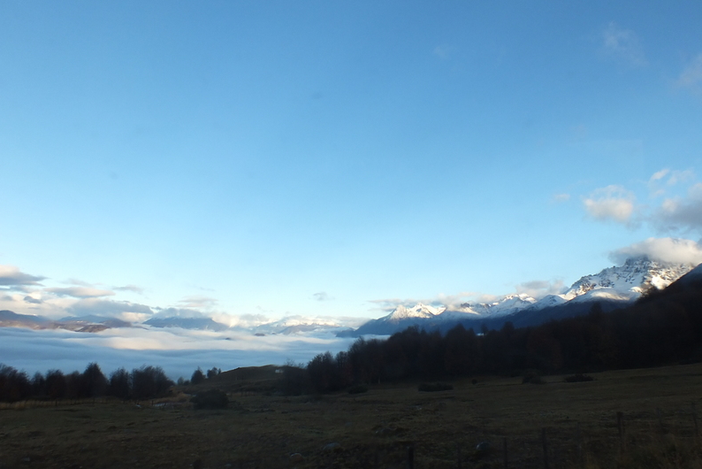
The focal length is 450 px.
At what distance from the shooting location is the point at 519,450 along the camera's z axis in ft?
52.2

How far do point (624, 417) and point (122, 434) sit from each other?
30.5 meters

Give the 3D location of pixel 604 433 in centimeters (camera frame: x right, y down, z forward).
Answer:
(951, 749, 1650)

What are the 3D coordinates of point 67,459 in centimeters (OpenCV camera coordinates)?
(-1404, 1124, 2249)

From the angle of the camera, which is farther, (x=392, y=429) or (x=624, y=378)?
(x=624, y=378)

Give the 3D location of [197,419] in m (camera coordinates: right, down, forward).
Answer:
(-14.66, 17.81, 43.27)

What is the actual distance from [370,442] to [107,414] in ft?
144

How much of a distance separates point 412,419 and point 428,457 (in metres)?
15.1

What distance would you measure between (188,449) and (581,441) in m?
19.5

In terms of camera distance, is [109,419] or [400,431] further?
[109,419]

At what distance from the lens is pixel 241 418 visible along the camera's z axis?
42322mm

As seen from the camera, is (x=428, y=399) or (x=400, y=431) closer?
(x=400, y=431)

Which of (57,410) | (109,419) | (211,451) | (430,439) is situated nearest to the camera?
(430,439)

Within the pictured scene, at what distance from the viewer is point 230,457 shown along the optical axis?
21.1 meters

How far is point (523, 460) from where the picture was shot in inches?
571

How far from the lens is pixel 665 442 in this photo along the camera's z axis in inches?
446

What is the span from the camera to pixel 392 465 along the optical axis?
16.7 metres

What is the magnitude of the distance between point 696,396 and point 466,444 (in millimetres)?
20891

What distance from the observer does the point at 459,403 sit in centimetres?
4487

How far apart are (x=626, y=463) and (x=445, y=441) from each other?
33.1 ft

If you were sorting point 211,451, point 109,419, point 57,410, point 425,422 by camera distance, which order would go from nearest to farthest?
point 211,451
point 425,422
point 109,419
point 57,410

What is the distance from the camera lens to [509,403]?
127 ft

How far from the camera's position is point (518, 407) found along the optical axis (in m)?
34.4
